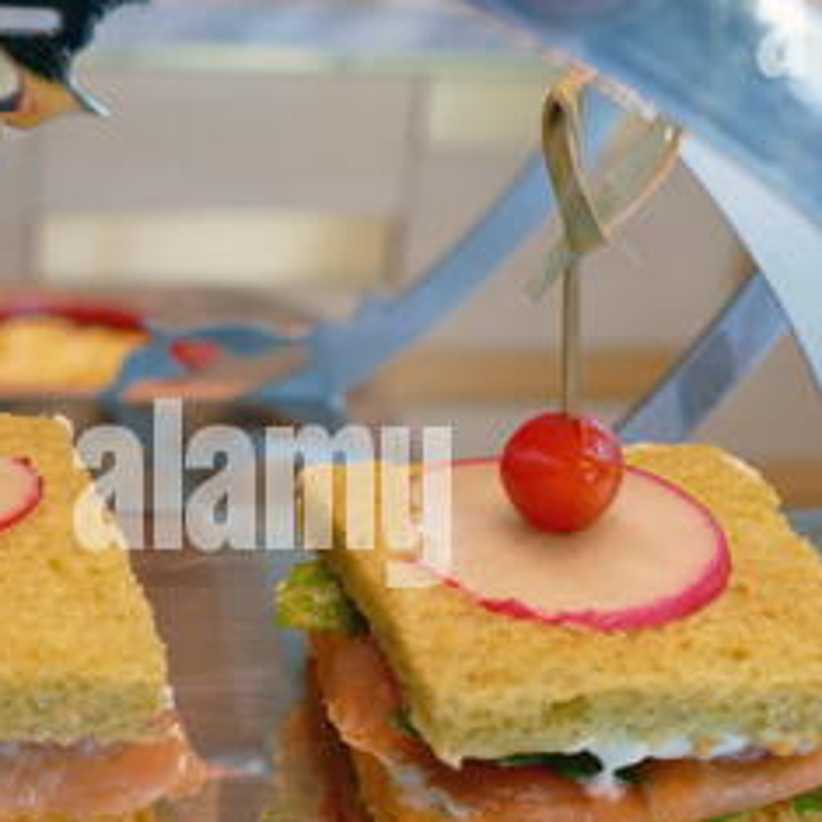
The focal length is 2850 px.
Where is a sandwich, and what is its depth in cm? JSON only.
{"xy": [606, 683], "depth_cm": 31.9}
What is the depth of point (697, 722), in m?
0.324
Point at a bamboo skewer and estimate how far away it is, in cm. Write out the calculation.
Location: (589, 211)
Endpoints: (568, 411), (592, 78)
Apparent size = √((592 − 568)² + (411 − 78)²) = 334 px
Actual size ≈ 3.6 cm
Depth = focal length × actual size ÷ apparent size = 2850 × 3.6 ÷ 334 = 30.7 cm
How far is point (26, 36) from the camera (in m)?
0.355
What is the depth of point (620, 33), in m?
0.260
